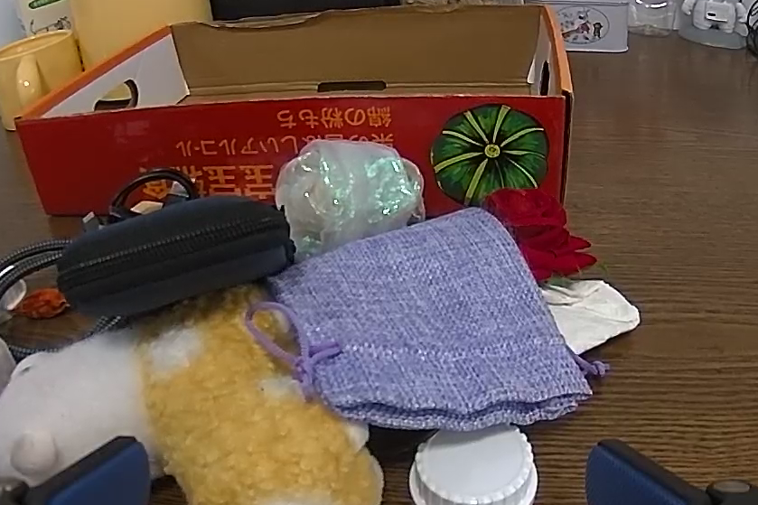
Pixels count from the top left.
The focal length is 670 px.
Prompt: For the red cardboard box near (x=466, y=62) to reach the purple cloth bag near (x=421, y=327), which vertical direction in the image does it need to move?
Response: down

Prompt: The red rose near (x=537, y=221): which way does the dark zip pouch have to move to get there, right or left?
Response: right

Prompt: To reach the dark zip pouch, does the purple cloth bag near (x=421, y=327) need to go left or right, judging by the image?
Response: left

